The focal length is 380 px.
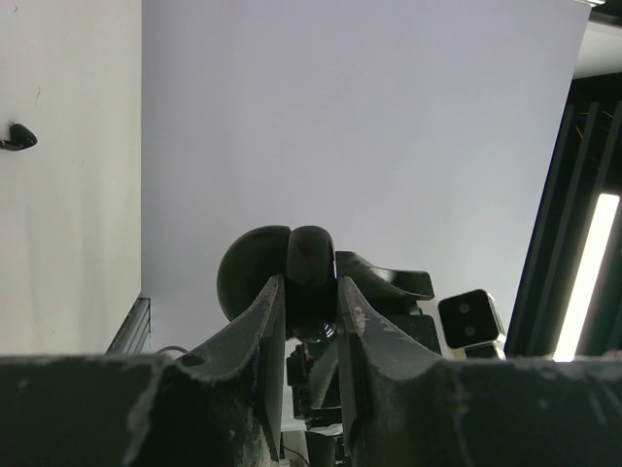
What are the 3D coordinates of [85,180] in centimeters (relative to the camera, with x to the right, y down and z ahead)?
(-24.4, -5.5, 39.5)

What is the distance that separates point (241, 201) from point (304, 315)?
0.648 meters

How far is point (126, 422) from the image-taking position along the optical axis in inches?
1.20

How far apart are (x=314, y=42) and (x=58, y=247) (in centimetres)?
58.4

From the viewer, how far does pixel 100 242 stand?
0.459 meters

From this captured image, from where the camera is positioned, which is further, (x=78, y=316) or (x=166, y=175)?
(x=166, y=175)

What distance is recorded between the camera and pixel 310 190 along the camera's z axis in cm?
78.8

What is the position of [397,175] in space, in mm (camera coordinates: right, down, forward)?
(175, -123, 819)

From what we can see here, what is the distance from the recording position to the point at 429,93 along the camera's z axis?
792mm

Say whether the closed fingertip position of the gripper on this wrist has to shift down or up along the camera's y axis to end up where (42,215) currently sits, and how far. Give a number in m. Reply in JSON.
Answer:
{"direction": "up", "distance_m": 0.033}

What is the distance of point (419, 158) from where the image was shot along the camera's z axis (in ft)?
2.691

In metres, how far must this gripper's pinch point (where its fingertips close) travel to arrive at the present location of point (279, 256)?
0.016

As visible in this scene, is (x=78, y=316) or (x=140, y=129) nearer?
(x=78, y=316)

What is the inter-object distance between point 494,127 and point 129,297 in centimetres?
81.3

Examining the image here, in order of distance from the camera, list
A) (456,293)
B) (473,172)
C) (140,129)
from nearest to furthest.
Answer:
(140,129)
(473,172)
(456,293)

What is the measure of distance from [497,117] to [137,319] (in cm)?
84.7

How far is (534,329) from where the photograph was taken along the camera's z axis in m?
2.386

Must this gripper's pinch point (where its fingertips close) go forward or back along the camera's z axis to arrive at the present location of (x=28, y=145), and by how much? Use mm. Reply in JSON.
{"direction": "forward", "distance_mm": 112}

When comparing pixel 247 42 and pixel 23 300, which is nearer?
pixel 23 300

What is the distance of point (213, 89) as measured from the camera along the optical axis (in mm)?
704

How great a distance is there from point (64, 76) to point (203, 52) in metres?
0.404

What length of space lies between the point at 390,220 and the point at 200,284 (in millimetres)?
429

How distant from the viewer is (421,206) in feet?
2.785

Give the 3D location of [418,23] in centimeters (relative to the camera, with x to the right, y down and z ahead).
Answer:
(20.3, -41.9, 75.4)

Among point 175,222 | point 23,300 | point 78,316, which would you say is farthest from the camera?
point 175,222

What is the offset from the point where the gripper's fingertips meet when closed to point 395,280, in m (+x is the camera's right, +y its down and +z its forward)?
(0.058, 0.015, 0.122)

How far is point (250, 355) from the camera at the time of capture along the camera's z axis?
0.075m
